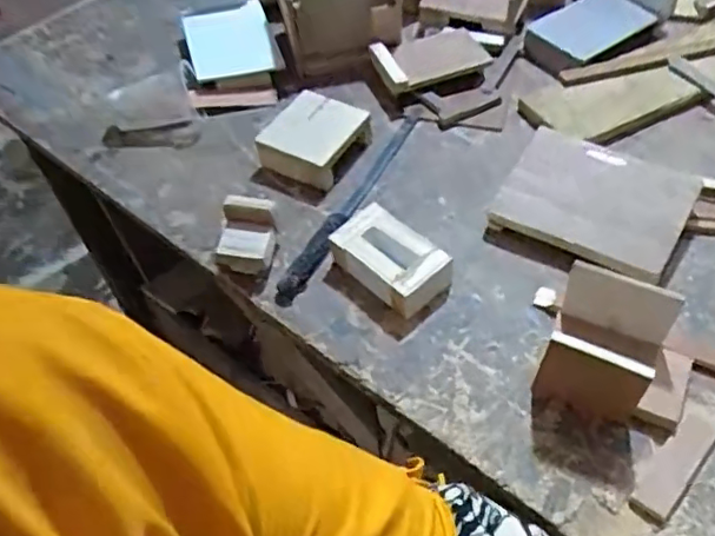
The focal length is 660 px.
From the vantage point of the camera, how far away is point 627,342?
1.884 ft

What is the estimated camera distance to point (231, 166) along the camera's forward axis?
76.3 cm

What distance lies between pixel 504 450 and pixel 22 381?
1.402ft

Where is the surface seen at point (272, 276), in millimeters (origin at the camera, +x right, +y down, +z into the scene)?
(-84, 9, 664)

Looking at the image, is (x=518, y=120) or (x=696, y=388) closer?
(x=696, y=388)

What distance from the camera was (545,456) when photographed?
0.521 metres

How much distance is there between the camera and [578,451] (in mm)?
518

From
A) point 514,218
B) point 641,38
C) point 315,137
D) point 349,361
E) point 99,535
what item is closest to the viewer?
point 99,535

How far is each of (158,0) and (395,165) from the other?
18.26 inches

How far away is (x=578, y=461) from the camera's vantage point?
0.514m

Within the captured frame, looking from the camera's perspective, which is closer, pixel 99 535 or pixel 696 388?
pixel 99 535

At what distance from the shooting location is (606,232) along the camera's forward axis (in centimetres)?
62.9

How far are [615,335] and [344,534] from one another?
402 mm

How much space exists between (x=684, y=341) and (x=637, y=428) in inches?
4.05

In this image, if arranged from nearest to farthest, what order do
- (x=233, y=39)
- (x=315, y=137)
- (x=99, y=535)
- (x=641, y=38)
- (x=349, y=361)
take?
(x=99, y=535), (x=349, y=361), (x=315, y=137), (x=641, y=38), (x=233, y=39)

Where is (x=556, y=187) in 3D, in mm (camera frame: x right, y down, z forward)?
(205, -82, 667)

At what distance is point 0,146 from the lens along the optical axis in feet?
7.269

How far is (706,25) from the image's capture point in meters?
0.846

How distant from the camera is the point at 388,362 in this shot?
597mm

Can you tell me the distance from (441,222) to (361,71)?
0.291m

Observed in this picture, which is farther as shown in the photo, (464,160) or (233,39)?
(233,39)

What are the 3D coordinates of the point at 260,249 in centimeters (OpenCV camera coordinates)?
(-9.4, -1.8, 65.5)

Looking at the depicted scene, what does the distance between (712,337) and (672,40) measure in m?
0.453
